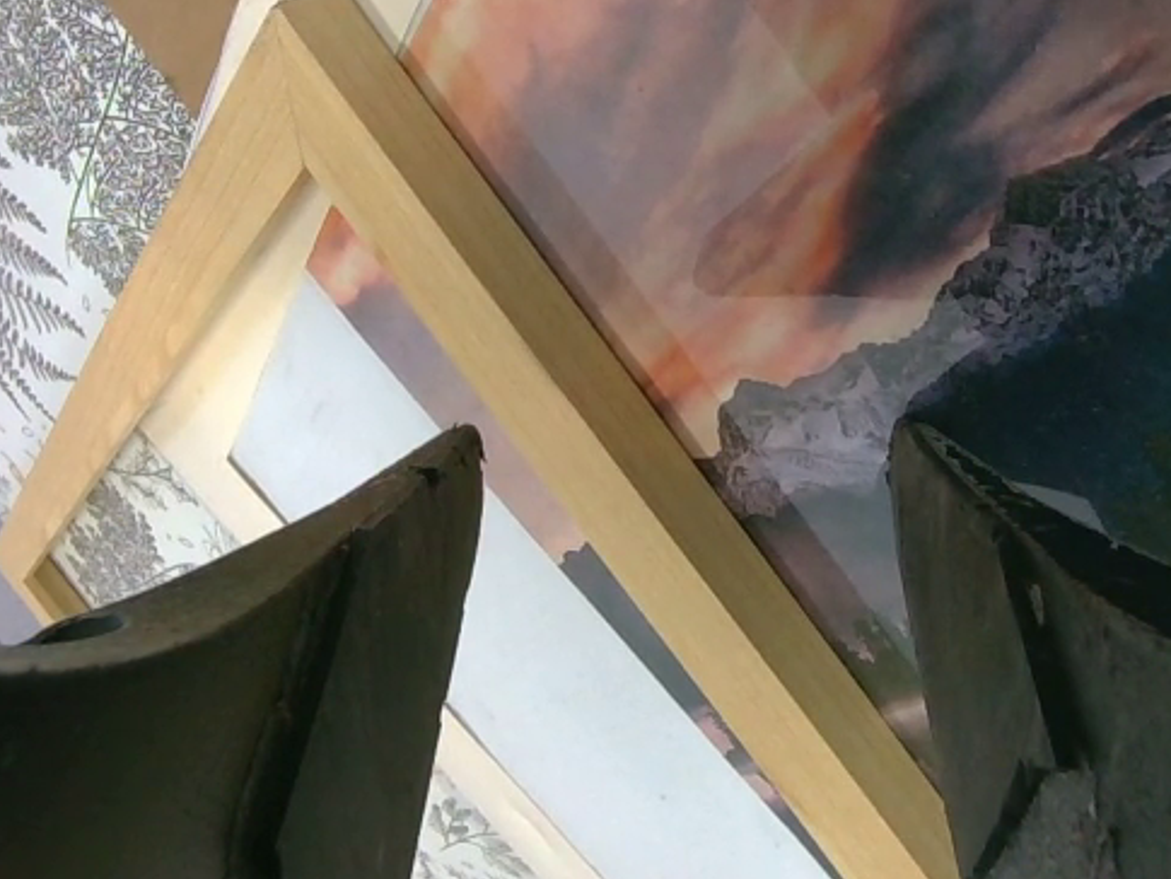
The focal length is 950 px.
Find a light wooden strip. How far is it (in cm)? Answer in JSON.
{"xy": [380, 148], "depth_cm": 16.2}
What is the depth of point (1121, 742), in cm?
7.0
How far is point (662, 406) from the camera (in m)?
0.177
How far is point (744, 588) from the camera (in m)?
0.174
